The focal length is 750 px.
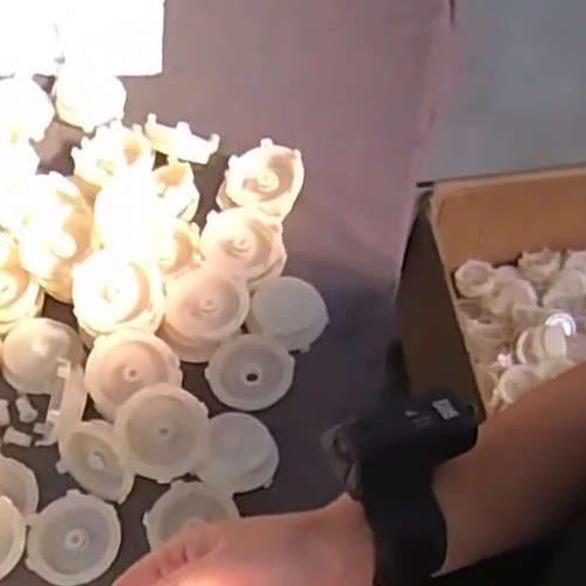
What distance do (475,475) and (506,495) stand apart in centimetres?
1.7

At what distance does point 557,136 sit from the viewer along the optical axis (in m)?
1.523

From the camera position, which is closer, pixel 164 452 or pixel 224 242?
pixel 164 452

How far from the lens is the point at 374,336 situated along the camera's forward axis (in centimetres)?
51.9

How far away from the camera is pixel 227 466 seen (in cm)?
44.1

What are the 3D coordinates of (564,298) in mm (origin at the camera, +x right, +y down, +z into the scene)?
(380, 12, 1061)

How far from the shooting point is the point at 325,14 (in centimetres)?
66.2

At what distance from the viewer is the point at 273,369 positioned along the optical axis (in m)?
0.497

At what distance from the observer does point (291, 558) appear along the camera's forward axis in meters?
0.307

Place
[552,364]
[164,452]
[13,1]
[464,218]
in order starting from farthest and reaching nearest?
[464,218]
[552,364]
[13,1]
[164,452]

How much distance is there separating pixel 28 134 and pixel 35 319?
17.3 cm

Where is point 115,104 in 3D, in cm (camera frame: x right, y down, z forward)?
(-14.1, -14.6, 63.5)

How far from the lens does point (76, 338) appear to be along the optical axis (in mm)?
507

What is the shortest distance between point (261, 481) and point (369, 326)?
0.452 ft

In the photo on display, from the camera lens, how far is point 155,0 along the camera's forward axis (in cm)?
67.7

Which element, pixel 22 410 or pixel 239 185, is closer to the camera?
pixel 22 410

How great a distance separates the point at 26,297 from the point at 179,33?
0.264 meters

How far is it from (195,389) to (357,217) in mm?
183

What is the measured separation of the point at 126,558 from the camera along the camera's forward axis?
1.408ft

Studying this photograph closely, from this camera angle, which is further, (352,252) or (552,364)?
(552,364)

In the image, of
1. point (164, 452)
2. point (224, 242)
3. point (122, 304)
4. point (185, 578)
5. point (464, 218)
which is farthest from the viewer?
point (464, 218)

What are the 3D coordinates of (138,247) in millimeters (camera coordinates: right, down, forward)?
(-100, -27, 497)

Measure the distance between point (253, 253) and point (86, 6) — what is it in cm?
28.0
